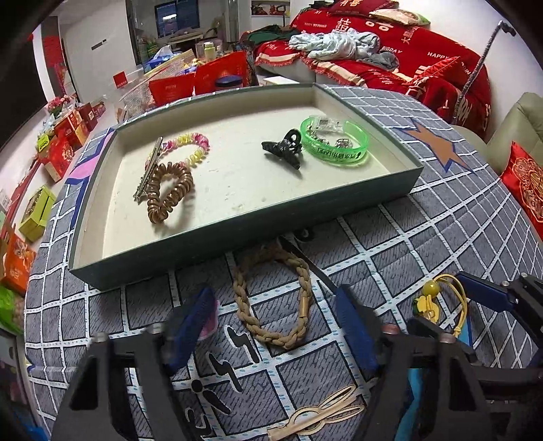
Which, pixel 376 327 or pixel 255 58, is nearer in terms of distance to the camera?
pixel 376 327

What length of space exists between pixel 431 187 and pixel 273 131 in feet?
0.621

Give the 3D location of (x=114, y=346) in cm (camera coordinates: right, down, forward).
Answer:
(-6.5, 4.7, 5.7)

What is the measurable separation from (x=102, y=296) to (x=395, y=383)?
180 millimetres

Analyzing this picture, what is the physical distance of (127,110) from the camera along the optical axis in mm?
491

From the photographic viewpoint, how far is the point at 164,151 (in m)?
0.198

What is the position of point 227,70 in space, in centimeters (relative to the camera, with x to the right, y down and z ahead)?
(-15.8, -55.7, 54.7)

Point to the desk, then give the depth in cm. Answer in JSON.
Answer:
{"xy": [424, 237], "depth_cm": 14.3}

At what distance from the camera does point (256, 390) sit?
0.293 feet

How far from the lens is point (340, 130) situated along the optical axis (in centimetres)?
21.6

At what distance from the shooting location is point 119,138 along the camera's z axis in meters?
0.195

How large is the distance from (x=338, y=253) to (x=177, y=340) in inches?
4.33

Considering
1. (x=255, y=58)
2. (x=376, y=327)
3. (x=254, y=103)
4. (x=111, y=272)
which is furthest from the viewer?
(x=255, y=58)

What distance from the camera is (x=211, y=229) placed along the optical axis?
10.9 centimetres

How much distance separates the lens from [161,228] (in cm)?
14.4

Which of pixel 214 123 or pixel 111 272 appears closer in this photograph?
pixel 111 272

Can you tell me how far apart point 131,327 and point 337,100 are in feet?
1.023

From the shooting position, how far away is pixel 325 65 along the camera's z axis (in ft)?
3.342
